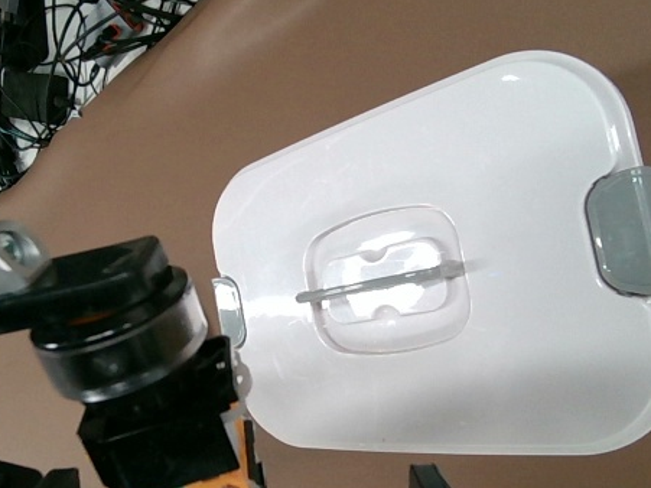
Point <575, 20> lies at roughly 464mm from the camera.
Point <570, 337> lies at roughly 326mm from the camera.
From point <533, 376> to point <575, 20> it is 292mm.
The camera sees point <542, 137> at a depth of 333mm.
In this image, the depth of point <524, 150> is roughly 339mm.
